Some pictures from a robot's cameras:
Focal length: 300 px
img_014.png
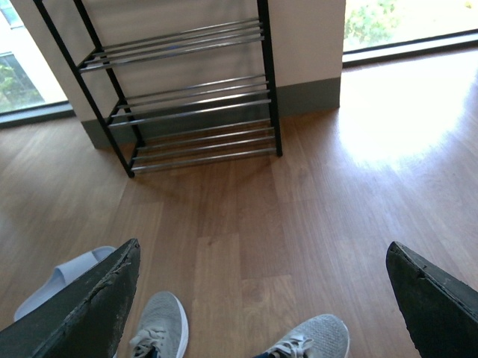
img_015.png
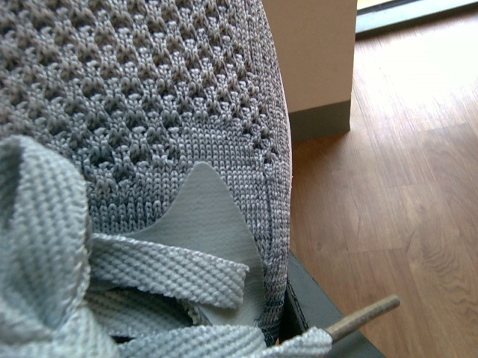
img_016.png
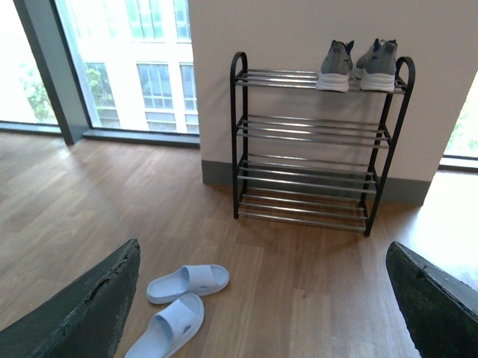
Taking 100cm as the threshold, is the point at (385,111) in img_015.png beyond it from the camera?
no
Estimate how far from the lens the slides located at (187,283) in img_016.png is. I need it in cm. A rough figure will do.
82cm
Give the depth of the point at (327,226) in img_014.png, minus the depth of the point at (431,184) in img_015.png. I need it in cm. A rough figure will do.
11cm
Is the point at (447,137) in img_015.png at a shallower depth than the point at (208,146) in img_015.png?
no
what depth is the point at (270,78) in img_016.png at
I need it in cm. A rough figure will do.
98cm
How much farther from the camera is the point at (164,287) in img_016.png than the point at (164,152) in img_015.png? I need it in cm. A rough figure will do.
74cm
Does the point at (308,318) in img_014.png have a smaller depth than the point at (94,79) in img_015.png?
no
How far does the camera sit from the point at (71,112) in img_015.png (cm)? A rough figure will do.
7cm
